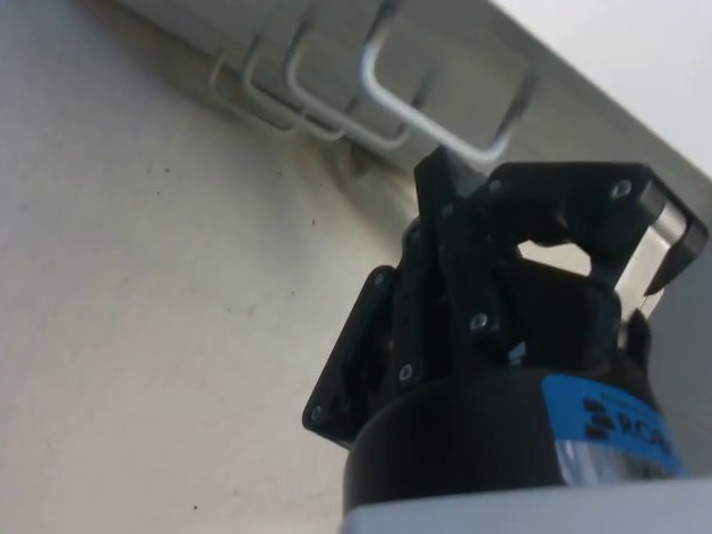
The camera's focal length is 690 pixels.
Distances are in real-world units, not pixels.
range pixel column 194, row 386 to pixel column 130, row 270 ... 10.4 cm
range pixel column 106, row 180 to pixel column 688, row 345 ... 113.6 cm
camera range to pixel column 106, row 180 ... 48.4 cm
